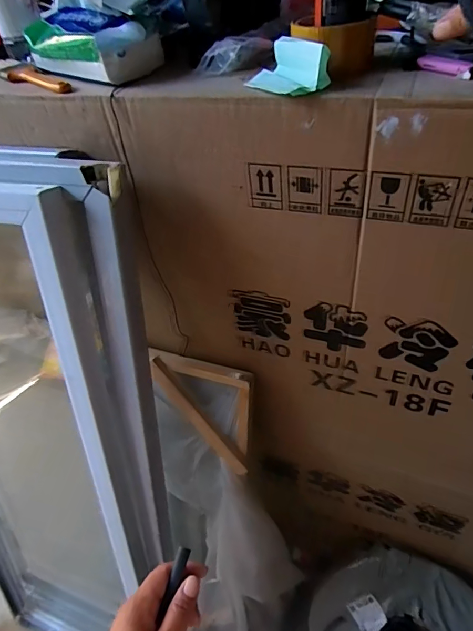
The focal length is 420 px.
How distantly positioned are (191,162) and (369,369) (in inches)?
16.06

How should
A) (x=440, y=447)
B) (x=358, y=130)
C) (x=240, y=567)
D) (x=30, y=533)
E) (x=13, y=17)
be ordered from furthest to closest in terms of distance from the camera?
(x=30, y=533) → (x=240, y=567) → (x=440, y=447) → (x=13, y=17) → (x=358, y=130)

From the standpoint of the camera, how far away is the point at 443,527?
2.922ft

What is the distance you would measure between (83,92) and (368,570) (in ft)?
3.83

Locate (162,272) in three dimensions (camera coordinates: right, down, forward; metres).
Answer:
(-0.117, -0.068, 0.654)

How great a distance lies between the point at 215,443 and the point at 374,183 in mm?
579

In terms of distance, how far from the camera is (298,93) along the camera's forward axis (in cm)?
40.6

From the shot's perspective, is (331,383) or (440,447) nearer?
(331,383)

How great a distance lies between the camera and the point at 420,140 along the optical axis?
0.39 meters

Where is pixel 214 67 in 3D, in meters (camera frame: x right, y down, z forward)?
(-0.027, -0.299, 0.501)

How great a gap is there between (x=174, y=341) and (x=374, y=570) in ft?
2.56

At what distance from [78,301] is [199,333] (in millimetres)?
247

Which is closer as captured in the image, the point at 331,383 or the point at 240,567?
the point at 331,383

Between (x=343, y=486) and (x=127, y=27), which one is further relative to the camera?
(x=343, y=486)

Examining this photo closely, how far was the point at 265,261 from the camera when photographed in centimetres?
58.5

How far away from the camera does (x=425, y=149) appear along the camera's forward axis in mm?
397

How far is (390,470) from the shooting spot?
882 mm

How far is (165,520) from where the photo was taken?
0.77 meters

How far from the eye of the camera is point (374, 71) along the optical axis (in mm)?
436

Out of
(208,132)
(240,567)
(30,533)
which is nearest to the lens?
(208,132)

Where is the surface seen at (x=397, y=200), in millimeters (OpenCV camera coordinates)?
(172, -123, 446)

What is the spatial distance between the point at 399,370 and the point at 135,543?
0.55 metres

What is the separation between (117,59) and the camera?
18.68 inches
